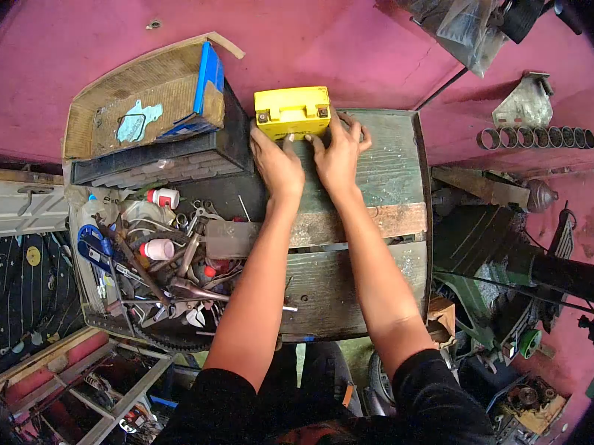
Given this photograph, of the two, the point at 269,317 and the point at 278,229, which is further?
the point at 278,229

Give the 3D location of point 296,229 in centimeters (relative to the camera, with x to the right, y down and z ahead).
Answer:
(-0.2, 1.4, 46.4)

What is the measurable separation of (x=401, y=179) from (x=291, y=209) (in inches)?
10.26

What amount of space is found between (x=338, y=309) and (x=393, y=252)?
0.174 meters

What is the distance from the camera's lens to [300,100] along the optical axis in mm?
319

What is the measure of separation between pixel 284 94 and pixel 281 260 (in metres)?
0.263

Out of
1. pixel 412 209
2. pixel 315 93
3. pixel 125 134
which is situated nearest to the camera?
pixel 125 134

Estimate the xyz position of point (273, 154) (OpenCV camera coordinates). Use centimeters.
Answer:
(-3.9, -11.2, 36.7)

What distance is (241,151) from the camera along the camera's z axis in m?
0.389

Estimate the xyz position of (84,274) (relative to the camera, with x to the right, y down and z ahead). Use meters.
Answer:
(-0.642, 0.159, 0.453)

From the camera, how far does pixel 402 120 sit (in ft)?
1.459

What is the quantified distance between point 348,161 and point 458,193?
1.013 metres

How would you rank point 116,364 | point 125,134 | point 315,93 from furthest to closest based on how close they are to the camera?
1. point 116,364
2. point 315,93
3. point 125,134

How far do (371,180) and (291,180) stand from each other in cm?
18.8

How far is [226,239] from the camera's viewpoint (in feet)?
1.258

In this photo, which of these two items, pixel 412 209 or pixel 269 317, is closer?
pixel 269 317

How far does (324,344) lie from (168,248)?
52.5cm

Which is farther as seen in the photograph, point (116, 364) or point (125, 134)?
point (116, 364)

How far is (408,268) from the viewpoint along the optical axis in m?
0.466

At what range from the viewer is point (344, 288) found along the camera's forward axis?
1.557ft

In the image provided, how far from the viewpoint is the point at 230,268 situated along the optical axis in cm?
39.6

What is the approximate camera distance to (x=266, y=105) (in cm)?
32.2

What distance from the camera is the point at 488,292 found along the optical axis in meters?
0.663
